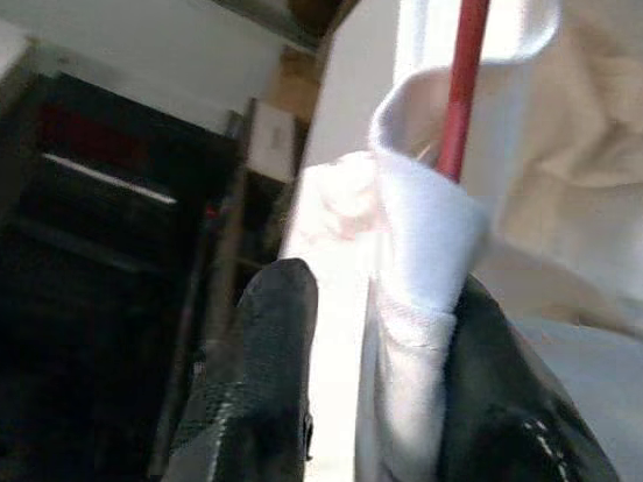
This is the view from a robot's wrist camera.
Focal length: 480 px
need distance point 377,126 to point 452,143
I need it in centimeters.
about 1.1 cm
From where this photo was taken, how far away is point 452,143? I need it in centimeters.
about 6.9 cm
Point 412,229 is how far from the camera? I need it in centimeters.
about 6.2 cm
